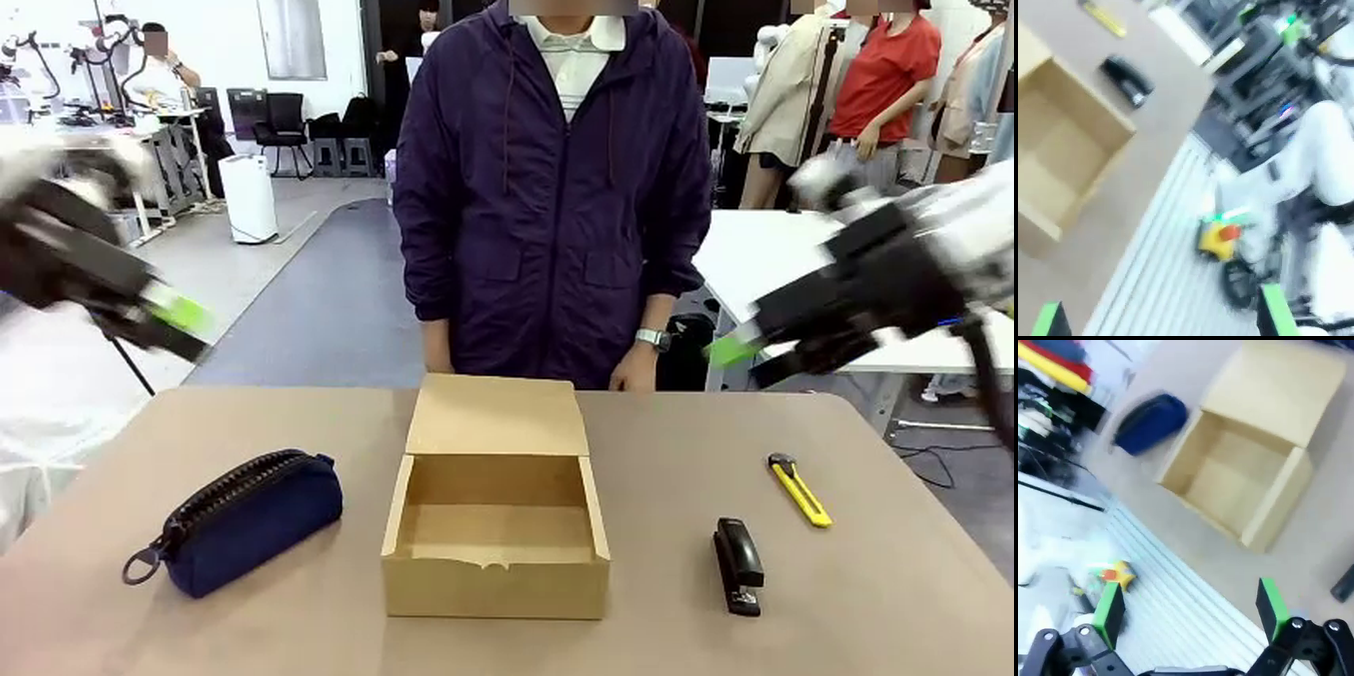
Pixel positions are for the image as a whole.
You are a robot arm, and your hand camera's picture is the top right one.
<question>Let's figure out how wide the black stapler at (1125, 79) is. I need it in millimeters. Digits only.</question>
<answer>53</answer>
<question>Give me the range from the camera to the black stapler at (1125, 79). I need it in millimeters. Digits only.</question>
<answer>677</answer>
